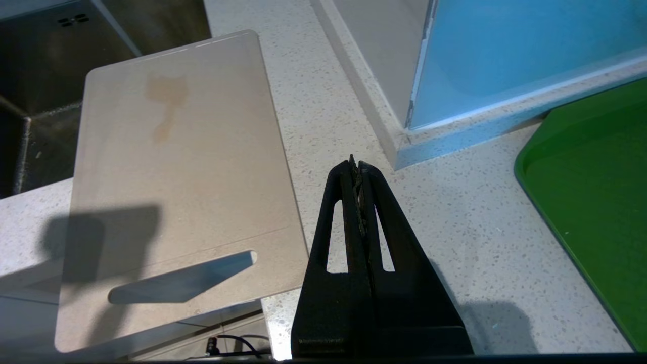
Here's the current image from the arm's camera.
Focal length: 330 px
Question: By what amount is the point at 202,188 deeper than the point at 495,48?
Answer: Depth difference is 12 centimeters.

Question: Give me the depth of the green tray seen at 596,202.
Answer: I'd estimate 31 centimeters.

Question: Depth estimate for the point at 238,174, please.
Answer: Maybe 37 centimeters.

